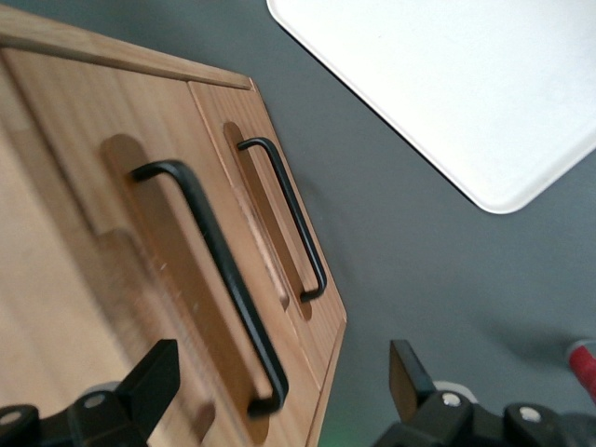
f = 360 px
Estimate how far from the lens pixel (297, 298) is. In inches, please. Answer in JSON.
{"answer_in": 14.2}
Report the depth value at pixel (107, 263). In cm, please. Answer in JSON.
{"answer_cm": 16.2}
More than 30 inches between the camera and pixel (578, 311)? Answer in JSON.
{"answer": false}
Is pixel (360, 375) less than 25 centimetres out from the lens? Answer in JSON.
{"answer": false}
